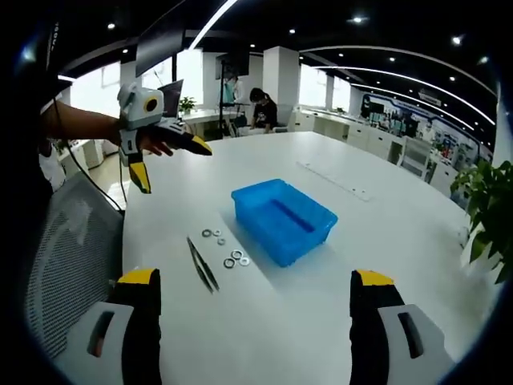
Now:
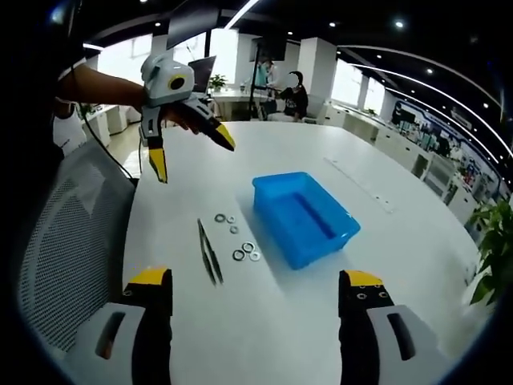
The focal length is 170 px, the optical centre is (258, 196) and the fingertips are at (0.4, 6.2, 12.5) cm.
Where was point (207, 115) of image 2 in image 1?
[180, 131]
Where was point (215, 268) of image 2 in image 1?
[210, 278]
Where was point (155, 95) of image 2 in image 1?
[133, 118]
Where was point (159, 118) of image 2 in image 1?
[136, 140]
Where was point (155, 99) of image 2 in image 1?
[132, 121]
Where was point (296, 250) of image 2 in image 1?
[281, 250]
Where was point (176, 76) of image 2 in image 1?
[150, 98]
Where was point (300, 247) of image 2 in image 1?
[285, 246]
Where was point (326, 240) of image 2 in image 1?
[307, 235]
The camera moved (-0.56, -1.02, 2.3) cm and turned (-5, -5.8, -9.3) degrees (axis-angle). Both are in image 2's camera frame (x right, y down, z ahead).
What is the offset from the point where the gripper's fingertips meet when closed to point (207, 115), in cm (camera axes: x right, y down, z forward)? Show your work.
In image 1: (180, 131)
Lens distortion: too large to triangulate
Estimated depth: about 24.5 cm
Right of the camera: about -8.3 cm
Down from the camera: about -13.2 cm
From the fingertips = (right, down, depth) - fingertips = (-8.3, -13.2, 24.5) - (0.4, 6.2, 12.5) = (-8.7, -19.4, 12.0) cm
Would the fingertips close on that exact spot? no
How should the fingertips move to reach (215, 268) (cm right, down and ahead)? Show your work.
In image 1: (210, 278)
Lens distortion: too large to triangulate
Estimated depth: about 21.1 cm
Right of the camera: about -5.8 cm
Down from the camera: about 9.8 cm
From the fingertips = (right, down, depth) - fingertips = (-5.8, 9.8, 21.1) - (0.4, 6.2, 12.5) = (-6.2, 3.6, 8.6) cm
Would the fingertips close on that exact spot? no
